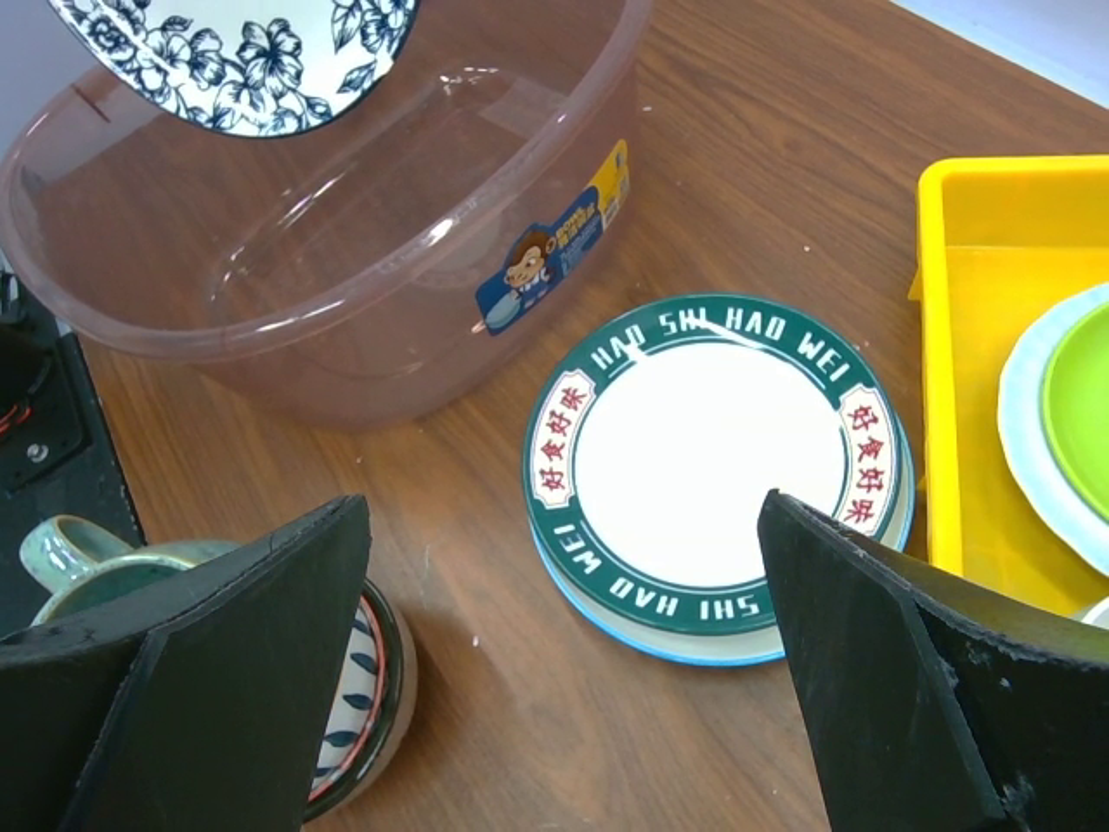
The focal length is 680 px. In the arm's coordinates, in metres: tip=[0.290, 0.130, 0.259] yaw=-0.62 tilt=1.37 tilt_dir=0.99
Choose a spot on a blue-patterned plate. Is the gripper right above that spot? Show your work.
Blue-patterned plate: at (283, 70)
Going straight down, the gripper lands at: (663, 674)
Error right in the picture ≈ -0.151 m
Error up in the picture ≈ 0.257 m
Picture right, in the arm's axes = (cos(yaw), sin(yaw)) = (cos(-0.62), sin(-0.62)) = (0.814, -0.581)
Picture up, in the arm's axes = (-sin(yaw), cos(yaw)) = (0.581, 0.814)
Move = error right × picture right + error up × picture up = -0.151 × (0.814, -0.581) + 0.257 × (0.581, 0.814) = (0.026, 0.297) m
Goal = tip + move = (0.290, 0.130) + (0.026, 0.297) = (0.316, 0.427) m
Distance to move = √(0.026² + 0.297²) = 0.298 m
Lined up (within 0.02 m)? 0.298 ≥ 0.02, so no
